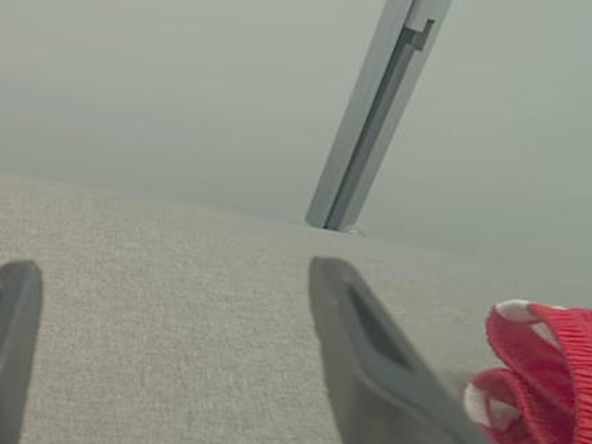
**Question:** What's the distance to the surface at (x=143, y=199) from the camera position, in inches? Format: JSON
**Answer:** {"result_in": 18.4}

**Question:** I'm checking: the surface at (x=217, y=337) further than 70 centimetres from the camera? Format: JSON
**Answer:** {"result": false}

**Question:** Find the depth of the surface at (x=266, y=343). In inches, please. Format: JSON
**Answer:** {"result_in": 13.6}

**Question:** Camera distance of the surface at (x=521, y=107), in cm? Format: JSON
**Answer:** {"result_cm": 84.7}

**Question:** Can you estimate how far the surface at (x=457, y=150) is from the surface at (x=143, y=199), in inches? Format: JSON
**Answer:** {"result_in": 19.6}

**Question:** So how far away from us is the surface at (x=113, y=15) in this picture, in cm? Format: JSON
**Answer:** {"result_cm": 66.0}

